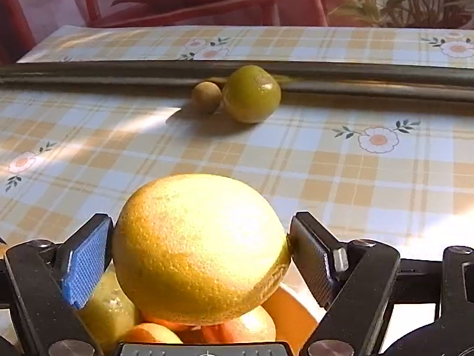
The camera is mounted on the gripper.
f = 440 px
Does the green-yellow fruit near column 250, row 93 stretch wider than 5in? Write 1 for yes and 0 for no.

0

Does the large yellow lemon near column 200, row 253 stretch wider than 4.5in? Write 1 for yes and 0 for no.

0

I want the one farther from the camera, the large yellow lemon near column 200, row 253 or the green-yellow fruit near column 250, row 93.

Farther: the green-yellow fruit

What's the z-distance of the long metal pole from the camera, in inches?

13.7in or so.

